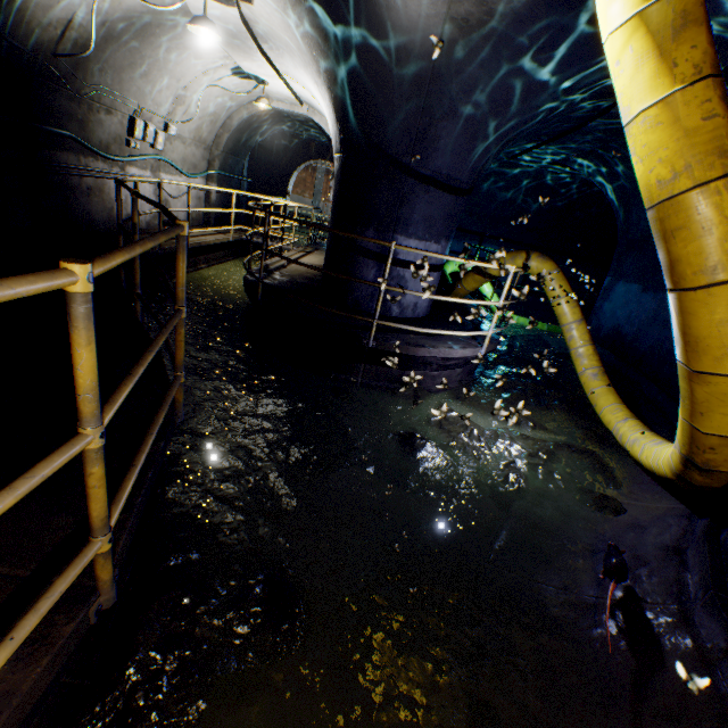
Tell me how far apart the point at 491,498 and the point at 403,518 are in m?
1.14

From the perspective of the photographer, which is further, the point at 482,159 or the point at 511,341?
the point at 511,341

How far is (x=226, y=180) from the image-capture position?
12.6 meters

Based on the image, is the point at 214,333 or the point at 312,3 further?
the point at 214,333

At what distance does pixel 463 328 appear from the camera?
255 inches

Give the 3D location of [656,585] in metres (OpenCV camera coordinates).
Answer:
(2.22, 1.68, 2.76)

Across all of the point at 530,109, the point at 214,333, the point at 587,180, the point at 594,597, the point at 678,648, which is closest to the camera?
the point at 678,648

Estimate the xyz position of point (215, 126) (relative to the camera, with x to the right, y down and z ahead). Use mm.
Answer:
(-4244, -6780, 10406)

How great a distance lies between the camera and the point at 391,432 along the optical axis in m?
4.33

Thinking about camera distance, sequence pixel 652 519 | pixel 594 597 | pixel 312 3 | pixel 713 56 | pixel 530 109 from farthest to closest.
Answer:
pixel 530 109
pixel 312 3
pixel 652 519
pixel 594 597
pixel 713 56

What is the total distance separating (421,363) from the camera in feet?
17.0

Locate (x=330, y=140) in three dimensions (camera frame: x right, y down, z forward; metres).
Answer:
(-1.40, -9.35, 15.23)

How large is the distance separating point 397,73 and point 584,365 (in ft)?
17.1

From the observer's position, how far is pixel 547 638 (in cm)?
247

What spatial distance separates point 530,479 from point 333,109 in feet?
18.9

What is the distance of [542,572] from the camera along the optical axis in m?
2.97

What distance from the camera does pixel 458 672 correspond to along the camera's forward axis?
2.31 meters

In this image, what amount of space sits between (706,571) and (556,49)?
17.3ft

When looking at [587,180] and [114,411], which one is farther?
[587,180]

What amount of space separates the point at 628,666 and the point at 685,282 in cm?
236

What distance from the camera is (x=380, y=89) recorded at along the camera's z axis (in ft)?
15.3

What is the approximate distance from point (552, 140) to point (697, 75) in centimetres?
763

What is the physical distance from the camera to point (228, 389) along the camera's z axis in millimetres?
4816
